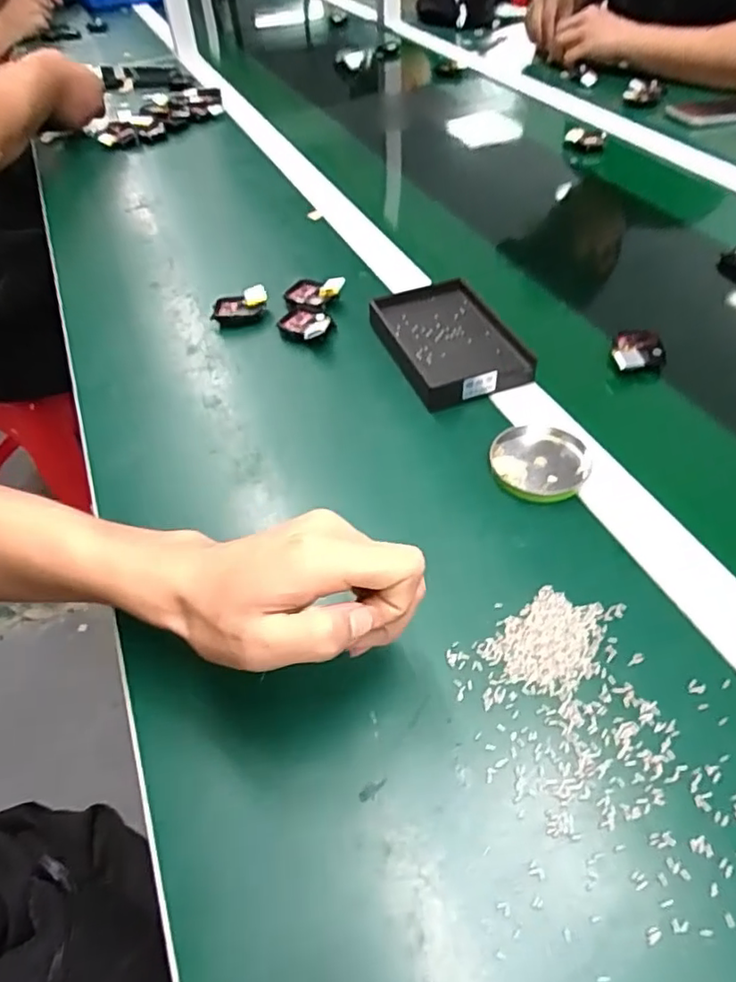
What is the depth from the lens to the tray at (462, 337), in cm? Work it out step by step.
Edge pixels: (370, 304), (534, 378)
Physical size parallel to the image plane: about 14.9 cm
Size in pixels = sqrt((534 - 370)^2 + (378 - 304)^2) = 180 px
Focal length: about 590 px
Depth = focal length * physical size / size in pixels = 590 * 14.9 / 180 = 48.8 cm
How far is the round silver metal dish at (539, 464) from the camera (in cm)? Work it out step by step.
Edge pixels: (488, 463), (590, 463)
Physical size parallel to the image plane: about 6.9 cm
Size in pixels = 590 - 488 = 102 px
Depth = focal length * physical size / size in pixels = 590 * 6.9 / 102 = 39.9 cm
